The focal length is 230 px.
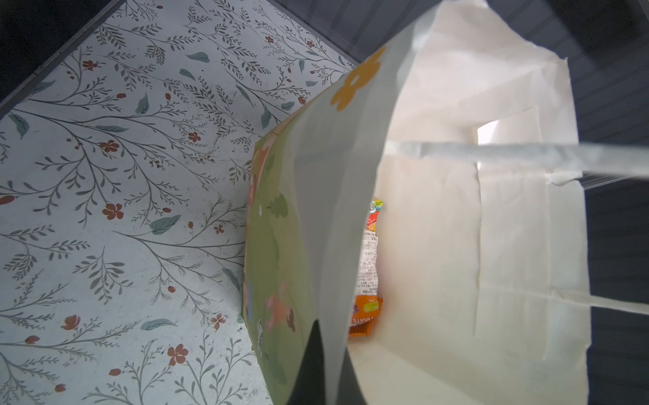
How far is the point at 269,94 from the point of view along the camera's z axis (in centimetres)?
39.9

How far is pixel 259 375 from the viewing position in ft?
0.89

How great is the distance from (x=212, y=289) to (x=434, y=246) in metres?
0.27

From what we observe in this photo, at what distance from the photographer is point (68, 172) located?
0.25 meters

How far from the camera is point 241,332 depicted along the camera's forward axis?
0.28 meters

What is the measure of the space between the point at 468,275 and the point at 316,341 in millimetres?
213

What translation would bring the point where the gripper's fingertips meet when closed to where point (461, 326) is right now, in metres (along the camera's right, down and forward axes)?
(0.137, 0.064, 0.132)

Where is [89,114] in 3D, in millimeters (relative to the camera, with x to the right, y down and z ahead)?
(-280, -98, 270)

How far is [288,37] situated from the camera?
1.507 feet

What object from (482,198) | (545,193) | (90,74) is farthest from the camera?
(90,74)

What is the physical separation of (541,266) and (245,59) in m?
0.48

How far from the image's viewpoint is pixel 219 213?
0.31 meters

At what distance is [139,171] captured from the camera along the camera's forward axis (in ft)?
0.91

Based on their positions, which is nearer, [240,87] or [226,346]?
[226,346]

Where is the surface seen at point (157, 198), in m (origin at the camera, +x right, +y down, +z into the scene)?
(-0.204, -0.005, 0.278)

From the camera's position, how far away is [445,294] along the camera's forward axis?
0.798 ft

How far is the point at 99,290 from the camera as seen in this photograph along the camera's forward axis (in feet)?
0.76

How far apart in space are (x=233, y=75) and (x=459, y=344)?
460 mm

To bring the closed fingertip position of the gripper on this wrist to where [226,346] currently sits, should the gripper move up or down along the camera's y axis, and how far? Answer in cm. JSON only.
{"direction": "down", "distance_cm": 10.7}

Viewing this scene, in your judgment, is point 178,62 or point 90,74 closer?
point 90,74

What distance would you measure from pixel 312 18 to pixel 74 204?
1.766 ft

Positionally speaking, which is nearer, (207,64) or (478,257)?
(478,257)

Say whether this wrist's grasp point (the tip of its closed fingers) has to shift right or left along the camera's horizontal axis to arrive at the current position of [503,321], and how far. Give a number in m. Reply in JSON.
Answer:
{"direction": "right", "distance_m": 0.163}

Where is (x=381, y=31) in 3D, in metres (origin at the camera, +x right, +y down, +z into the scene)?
(0.127, -0.360, 0.510)

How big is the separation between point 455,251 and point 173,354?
0.32 meters

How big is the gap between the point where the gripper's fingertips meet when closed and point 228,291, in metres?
0.23

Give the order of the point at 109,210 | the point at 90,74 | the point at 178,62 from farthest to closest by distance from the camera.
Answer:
the point at 178,62, the point at 90,74, the point at 109,210
